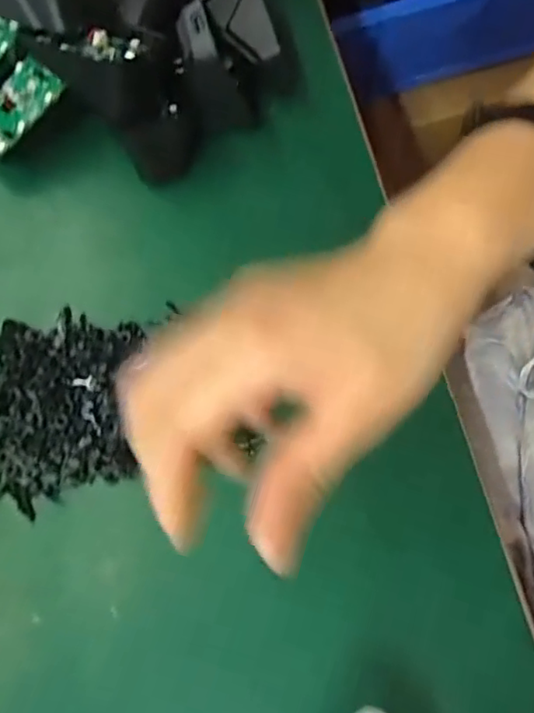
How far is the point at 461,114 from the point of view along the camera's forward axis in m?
0.705

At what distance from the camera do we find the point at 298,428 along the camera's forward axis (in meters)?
0.200

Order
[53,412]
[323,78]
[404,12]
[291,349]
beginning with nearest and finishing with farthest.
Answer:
1. [291,349]
2. [53,412]
3. [323,78]
4. [404,12]

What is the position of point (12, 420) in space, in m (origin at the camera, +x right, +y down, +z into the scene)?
(-0.122, 0.030, 0.306)

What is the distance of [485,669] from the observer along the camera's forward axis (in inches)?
13.36

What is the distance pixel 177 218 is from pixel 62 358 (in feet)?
0.353

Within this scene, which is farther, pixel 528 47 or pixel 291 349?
pixel 528 47

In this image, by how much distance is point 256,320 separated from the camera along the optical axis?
195 millimetres

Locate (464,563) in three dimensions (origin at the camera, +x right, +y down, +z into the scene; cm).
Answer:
(12.6, 13.1, 38.2)

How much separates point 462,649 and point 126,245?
0.993 feet

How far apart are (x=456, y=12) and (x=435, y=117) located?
0.412 ft

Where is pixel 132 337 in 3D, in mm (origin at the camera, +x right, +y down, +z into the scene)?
(-69, -11, 317)

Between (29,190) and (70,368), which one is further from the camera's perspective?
(29,190)

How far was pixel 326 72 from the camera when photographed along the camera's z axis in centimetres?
37.6

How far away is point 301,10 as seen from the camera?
1.254 ft

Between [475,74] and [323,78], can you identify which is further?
[475,74]

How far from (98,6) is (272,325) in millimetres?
224

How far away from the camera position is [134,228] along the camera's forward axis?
0.354 meters

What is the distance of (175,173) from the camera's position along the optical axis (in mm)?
343

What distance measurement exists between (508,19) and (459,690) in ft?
2.208

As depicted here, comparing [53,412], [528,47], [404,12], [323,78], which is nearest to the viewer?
[53,412]

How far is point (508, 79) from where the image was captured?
0.716 metres

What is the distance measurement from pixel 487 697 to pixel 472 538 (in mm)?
92
